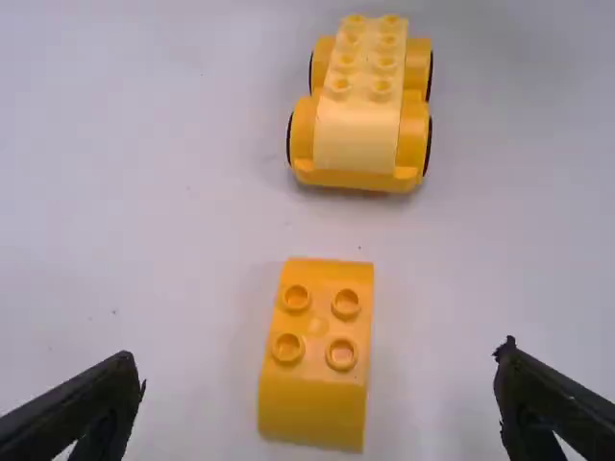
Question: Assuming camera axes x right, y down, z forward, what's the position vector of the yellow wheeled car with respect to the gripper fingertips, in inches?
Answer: 0.6, -2.8, 1.9

